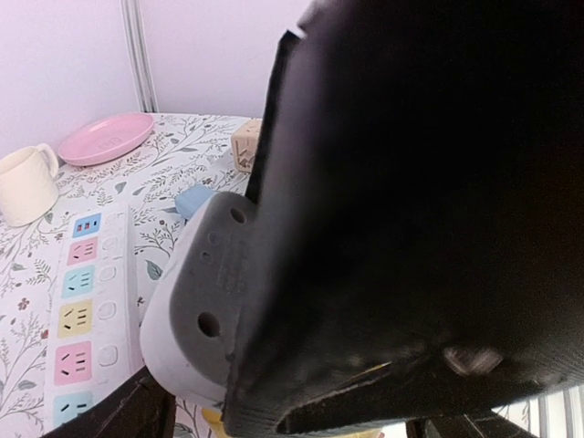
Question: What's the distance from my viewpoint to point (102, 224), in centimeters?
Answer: around 29.1 cm

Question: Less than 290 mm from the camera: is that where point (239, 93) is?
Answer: no

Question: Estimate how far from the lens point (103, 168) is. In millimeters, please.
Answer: around 451 mm

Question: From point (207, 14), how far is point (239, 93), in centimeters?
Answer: around 18.7 cm

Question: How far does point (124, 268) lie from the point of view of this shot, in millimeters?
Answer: around 245 mm

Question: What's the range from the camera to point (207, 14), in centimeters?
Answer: around 52.8 cm

